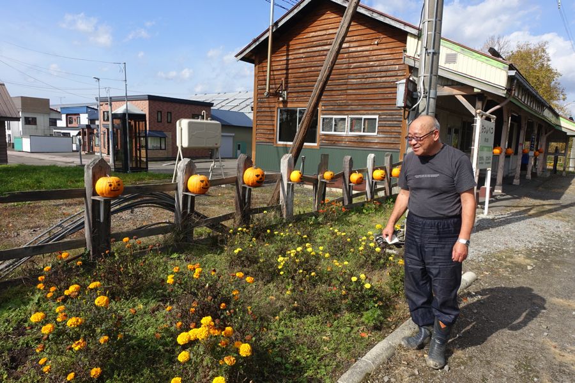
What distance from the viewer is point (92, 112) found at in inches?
1718

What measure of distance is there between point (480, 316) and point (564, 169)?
26115mm

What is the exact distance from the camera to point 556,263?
620cm

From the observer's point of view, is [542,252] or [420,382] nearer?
[420,382]

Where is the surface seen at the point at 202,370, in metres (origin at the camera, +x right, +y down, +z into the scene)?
(-0.57, 1.19, 2.55)

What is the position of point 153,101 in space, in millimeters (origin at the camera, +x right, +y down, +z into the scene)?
(-11362, -7674, 32562)

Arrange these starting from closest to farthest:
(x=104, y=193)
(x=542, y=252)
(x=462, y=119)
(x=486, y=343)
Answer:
(x=486, y=343), (x=104, y=193), (x=542, y=252), (x=462, y=119)

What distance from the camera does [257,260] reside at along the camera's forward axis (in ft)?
16.4

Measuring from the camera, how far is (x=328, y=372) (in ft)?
9.94

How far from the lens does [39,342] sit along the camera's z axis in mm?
3203

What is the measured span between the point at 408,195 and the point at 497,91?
7918 mm

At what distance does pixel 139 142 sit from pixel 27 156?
24796 millimetres

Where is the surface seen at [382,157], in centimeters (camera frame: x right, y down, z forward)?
(330, -119, 1334)

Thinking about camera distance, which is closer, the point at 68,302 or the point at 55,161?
the point at 68,302

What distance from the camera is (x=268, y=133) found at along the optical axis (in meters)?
16.1

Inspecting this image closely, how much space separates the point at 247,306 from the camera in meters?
3.70

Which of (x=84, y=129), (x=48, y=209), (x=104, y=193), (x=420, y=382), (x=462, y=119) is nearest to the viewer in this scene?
(x=420, y=382)

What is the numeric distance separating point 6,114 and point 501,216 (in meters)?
22.2

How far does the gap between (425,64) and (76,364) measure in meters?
5.90

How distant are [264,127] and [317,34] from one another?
4.21m

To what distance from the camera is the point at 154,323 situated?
3.52m

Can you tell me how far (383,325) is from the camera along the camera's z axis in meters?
3.81

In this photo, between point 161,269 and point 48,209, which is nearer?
point 161,269
